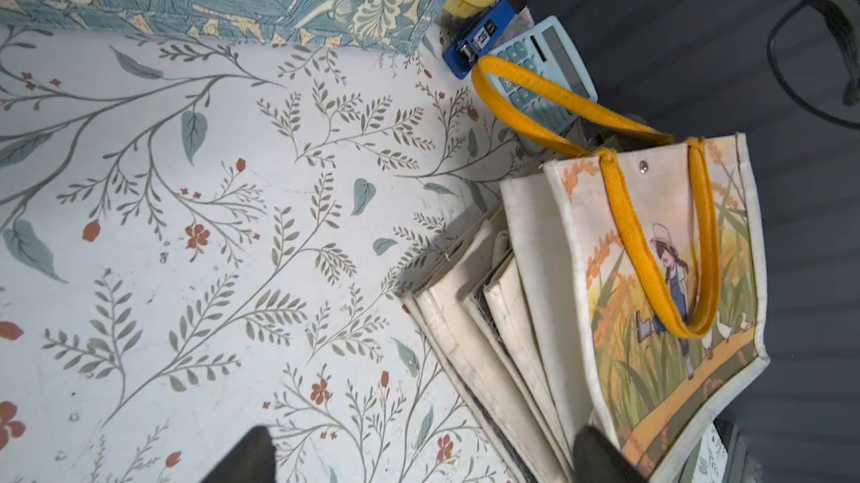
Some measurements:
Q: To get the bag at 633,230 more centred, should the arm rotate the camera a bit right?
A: yes
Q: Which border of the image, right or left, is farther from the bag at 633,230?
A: left
